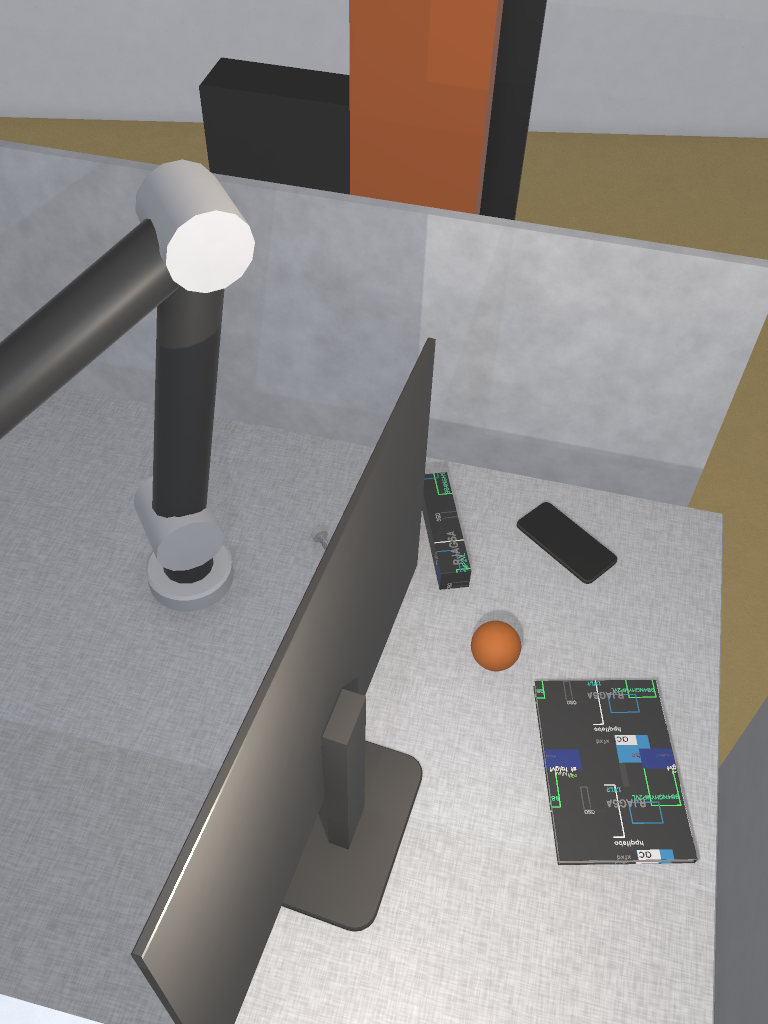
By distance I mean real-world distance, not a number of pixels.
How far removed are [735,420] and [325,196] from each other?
1.676 meters

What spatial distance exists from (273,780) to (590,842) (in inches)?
20.15

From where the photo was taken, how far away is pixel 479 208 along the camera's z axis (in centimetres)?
254.5

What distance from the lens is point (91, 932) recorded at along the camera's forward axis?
3.471 ft

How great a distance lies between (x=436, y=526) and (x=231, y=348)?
26.01 inches

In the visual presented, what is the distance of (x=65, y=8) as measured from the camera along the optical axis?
135.48 inches

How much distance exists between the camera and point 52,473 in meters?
1.490

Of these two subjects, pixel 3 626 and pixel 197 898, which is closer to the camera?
pixel 197 898

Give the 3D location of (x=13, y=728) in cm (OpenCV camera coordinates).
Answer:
(-47.1, 27.5, 121.3)

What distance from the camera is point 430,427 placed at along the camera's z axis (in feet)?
6.086

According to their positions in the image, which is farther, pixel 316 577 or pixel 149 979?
pixel 316 577

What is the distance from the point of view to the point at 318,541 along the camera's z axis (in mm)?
1412

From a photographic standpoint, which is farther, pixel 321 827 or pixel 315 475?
pixel 315 475

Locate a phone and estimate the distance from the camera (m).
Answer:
(567, 542), 1.414 m

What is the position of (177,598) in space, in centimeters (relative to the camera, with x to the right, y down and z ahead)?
(-28.2, 11.8, 130.6)

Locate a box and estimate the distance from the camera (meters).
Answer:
(445, 533), 1.379 meters

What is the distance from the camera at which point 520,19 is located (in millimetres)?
2177

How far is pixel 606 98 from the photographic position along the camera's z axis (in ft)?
12.044

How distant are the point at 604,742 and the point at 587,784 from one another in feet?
0.207
